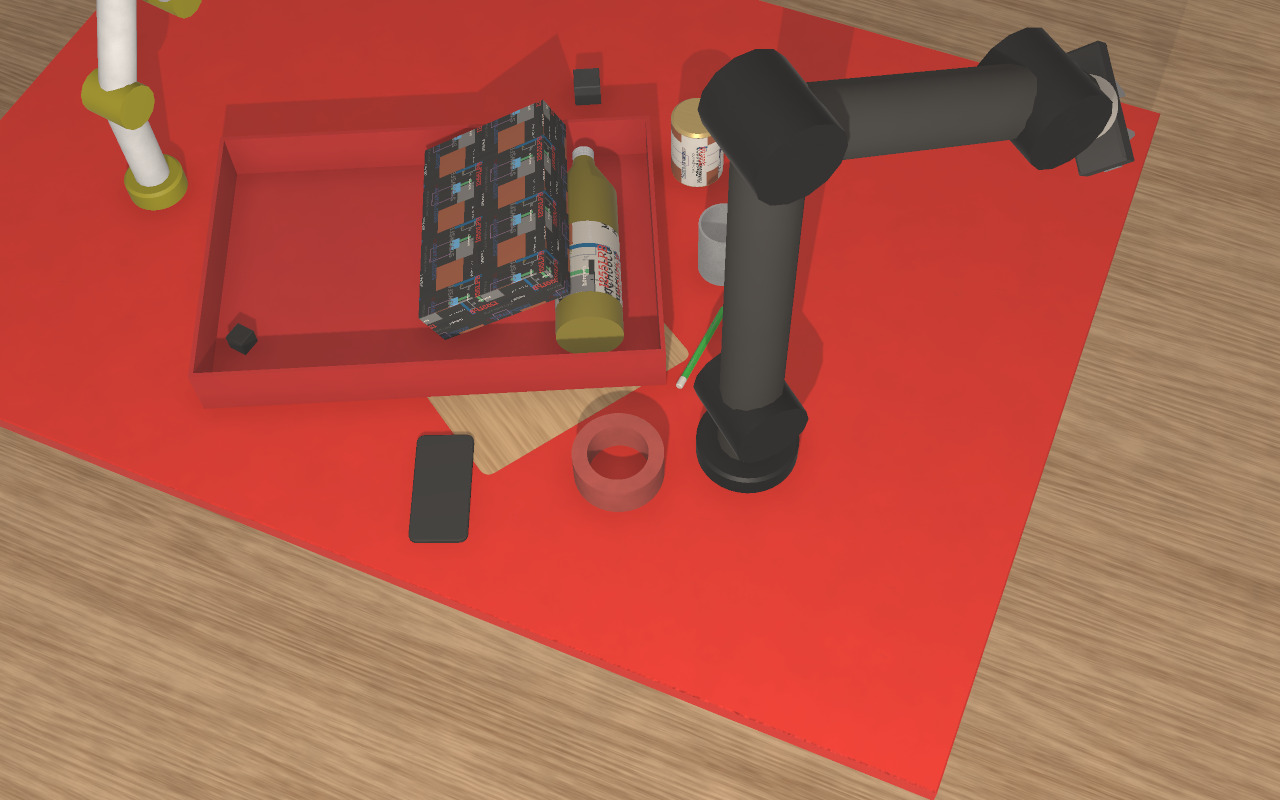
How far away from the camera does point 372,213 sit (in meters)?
2.08

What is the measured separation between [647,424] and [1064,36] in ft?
5.65

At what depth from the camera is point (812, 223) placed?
2060 millimetres

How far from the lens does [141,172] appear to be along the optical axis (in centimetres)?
204.9

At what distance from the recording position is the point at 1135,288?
2.75m

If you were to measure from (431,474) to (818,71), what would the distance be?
0.87 meters

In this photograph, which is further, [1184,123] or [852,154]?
[1184,123]

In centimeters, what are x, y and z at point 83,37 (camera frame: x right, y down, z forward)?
(-85.8, -55.9, 228.3)

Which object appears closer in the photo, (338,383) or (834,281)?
(338,383)

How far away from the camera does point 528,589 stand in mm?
1774

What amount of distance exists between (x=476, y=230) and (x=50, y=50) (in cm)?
165.8

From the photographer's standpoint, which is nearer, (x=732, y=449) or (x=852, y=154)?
(x=852, y=154)

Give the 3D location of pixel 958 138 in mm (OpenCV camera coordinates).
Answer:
(308, -253, 1434)

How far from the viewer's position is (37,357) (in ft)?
6.46

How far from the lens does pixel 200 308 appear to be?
191.2 centimetres

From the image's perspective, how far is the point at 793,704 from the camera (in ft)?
5.55

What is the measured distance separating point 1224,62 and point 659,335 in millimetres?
1745

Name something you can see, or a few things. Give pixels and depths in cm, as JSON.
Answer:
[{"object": "cube", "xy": [241, 339], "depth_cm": 194.1}]
